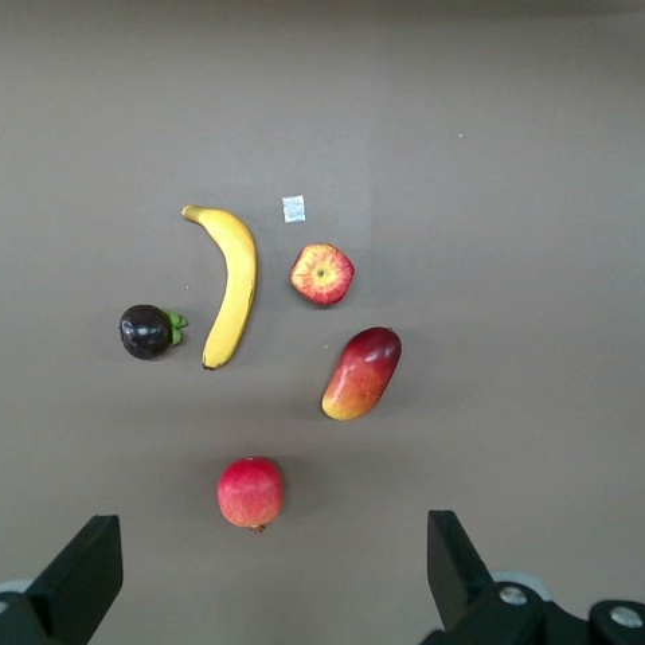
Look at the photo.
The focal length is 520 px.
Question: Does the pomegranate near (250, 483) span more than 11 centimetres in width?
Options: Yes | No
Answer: No

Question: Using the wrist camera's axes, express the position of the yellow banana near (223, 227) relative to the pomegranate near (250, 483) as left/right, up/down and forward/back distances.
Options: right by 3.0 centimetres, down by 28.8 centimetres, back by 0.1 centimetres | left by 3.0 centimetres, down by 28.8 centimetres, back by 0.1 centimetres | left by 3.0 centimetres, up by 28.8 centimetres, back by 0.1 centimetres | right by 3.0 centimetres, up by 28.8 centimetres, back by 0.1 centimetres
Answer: left by 3.0 centimetres, up by 28.8 centimetres, back by 0.1 centimetres

